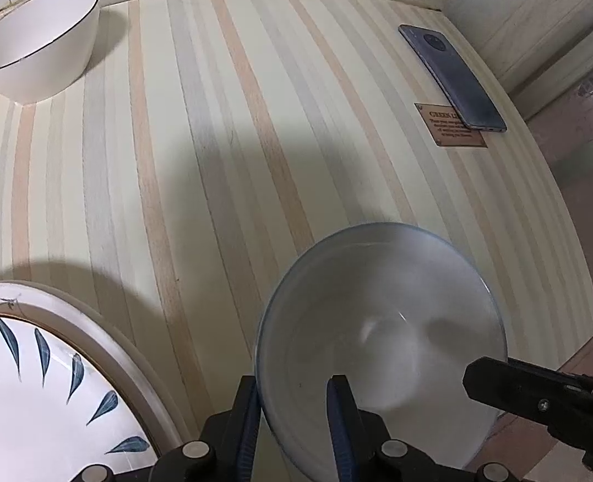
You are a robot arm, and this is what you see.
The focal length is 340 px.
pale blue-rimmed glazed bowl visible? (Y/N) Y
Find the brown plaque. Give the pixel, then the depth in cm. (449, 126), 30 centimetres
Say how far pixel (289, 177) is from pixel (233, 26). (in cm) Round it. 18
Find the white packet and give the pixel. can't see any white packet
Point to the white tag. not visible
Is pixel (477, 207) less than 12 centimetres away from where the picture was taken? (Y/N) N
